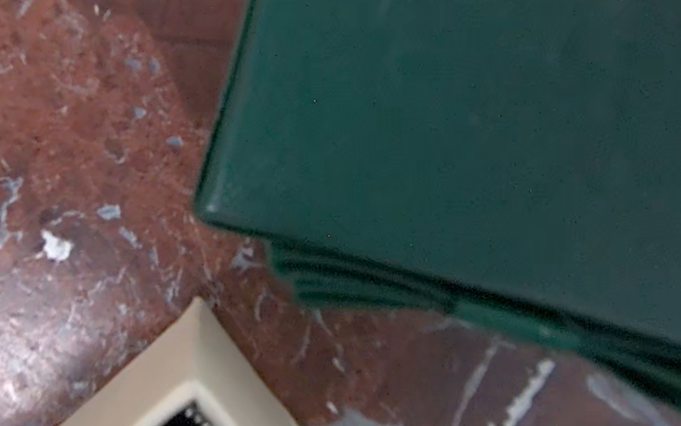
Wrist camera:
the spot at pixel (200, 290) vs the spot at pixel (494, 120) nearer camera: The spot at pixel (494, 120)
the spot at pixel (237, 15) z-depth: 10 centimeters
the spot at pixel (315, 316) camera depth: 11 centimeters
